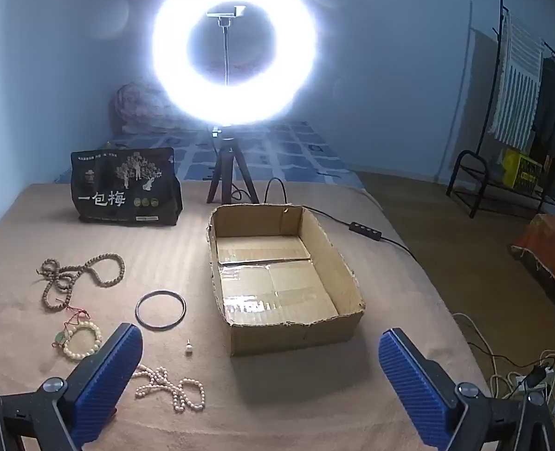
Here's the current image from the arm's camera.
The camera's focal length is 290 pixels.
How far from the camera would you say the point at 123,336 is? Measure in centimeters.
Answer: 8.6 centimeters
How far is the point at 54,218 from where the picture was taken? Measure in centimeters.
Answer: 50.9 centimeters
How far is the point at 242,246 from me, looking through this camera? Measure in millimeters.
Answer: 490 millimeters
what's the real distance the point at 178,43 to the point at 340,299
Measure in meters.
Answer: 0.501 meters
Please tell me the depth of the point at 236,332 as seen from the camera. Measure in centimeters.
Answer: 27.8 centimeters
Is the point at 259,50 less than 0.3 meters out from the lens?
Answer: no
